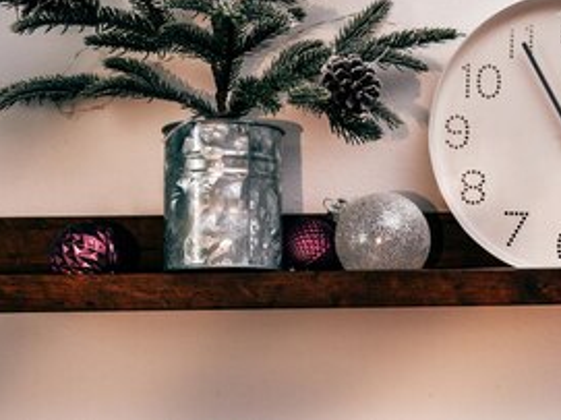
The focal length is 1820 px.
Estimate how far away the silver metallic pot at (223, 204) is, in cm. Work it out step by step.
Edge pixels: (223, 119), (223, 270)
Physical size ≈ 14.8 cm
Size in pixels = 270 − 119 = 151 px
Distance = focal length × physical size ÷ size in pixels = 1820 × 14.8 ÷ 151 = 178.4 cm
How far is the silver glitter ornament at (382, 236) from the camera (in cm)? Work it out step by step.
Edge pixels: (333, 232), (431, 232)
Physical size ≈ 9.7 cm
Size in pixels = 431 − 333 = 98 px
Distance = focal length × physical size ÷ size in pixels = 1820 × 9.7 ÷ 98 = 180.1 cm
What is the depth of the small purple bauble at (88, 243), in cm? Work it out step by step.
Edge pixels: (50, 251), (137, 248)
Physical size ≈ 8.8 cm
Size in pixels = √((137 − 50)² + (251 − 248)²) = 87 px
Distance = focal length × physical size ÷ size in pixels = 1820 × 8.8 ÷ 87 = 184.1 cm
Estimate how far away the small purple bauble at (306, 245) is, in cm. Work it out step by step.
Edge pixels: (309, 215), (309, 270)
Physical size ≈ 5.6 cm
Size in pixels = 270 − 215 = 55 px
Distance = focal length × physical size ÷ size in pixels = 1820 × 5.6 ÷ 55 = 185.3 cm
